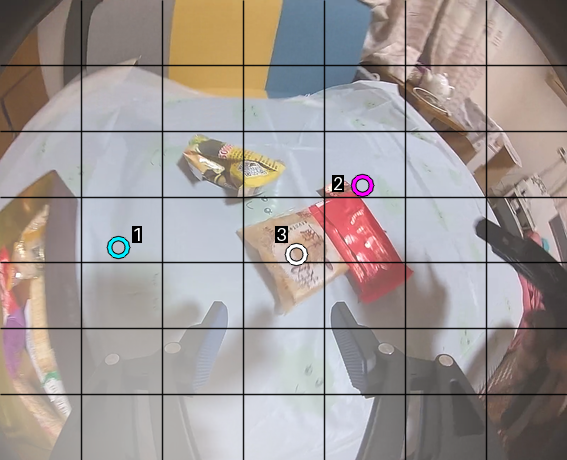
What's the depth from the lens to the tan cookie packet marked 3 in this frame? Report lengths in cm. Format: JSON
{"value_cm": 17.6}
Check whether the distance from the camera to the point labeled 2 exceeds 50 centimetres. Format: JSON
{"value": false}
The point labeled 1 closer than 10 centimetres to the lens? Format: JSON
{"value": false}
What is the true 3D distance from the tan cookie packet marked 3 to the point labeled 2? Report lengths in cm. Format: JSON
{"value_cm": 16.2}
